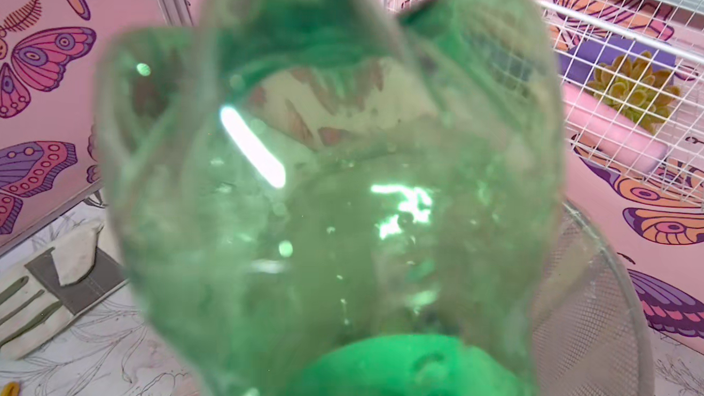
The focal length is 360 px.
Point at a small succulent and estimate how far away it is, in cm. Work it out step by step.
Position in the image: (634, 90)
Edges: (608, 65), (671, 107)
Span in the image = √((671 − 608)² + (107 − 65)²) = 76 px
Actual span ≈ 5.2 cm
Distance = focal length × actual span / span in the image = 360 × 5.2 / 76 = 24.6 cm
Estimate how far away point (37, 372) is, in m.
0.442
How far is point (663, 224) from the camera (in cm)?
45.6
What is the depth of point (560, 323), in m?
0.312
